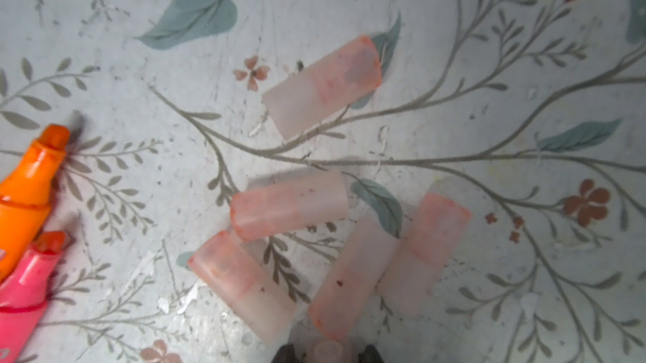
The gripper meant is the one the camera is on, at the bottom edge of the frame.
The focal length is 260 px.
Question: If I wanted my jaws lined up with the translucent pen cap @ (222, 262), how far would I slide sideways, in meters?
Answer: 0.034 left

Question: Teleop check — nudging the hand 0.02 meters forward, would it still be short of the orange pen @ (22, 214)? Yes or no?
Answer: no

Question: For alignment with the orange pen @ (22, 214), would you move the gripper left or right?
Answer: left

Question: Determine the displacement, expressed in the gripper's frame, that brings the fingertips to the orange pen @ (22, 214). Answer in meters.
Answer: 0.098 left, 0.051 up, 0.009 forward

